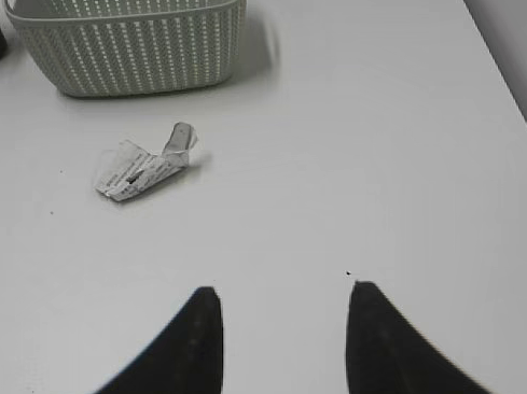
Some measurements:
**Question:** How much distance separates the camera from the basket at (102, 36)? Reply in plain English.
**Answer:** It's roughly 44.2cm from the lens.

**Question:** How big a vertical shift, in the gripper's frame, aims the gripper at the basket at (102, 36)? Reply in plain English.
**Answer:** Target offset 2.7cm up.

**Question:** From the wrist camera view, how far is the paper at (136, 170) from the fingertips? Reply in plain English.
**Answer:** The paper at (136, 170) is 33.8cm away.

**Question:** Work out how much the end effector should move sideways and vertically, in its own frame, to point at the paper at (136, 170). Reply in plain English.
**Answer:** It's 11.7cm left and 7.0cm down.

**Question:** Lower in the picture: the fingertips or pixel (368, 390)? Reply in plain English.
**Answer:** In the picture, pixel (368, 390) appears lower than the fingertips.

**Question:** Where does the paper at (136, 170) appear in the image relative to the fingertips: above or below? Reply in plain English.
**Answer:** The paper at (136, 170) appears above the fingertips in the image.

